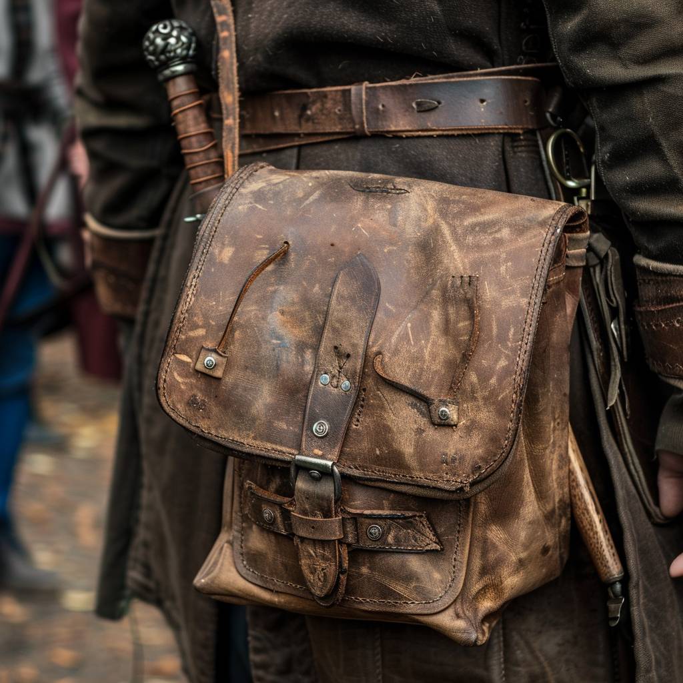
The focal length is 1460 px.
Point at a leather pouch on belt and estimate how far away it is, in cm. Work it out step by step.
Position in the image: (379, 393)
Endpoints: (339, 171), (421, 622)
Apparent span = √((421 - 339)² + (622 - 171)²) = 458 px
Real span ≈ 33.0 cm
Distance = focal length · real span / apparent span = 1460 · 33.0 / 458 = 105.2 cm
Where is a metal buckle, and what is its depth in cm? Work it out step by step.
Position in the image: (316, 471)
Endpoints: (291, 461), (341, 480)
Apparent span = √((341 - 291)² + (480 - 461)²) = 53 px
Real span ≈ 3.7 cm
Distance = focal length · real span / apparent span = 1460 · 3.7 / 53 = 101.9 cm
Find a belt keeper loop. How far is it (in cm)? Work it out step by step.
Position in the image: (359, 109)
Endpoints: (358, 83), (361, 135)
Apparent span = √((361 - 358)² + (135 - 83)²) = 52 px
Real span ≈ 4.0 cm
Distance = focal length · real span / apparent span = 1460 · 4.0 / 52 = 112.3 cm
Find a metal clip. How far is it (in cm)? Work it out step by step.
Position in the image: (571, 181)
Endpoints: (555, 131), (589, 212)
Apparent span = √((589 - 555)² + (212 - 131)²) = 88 px
Real span ≈ 6.9 cm
Distance = focal length · real span / apparent span = 1460 · 6.9 / 88 = 114.5 cm
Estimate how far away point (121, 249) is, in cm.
144.8
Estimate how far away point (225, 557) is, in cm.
111.8
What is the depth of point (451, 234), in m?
1.047
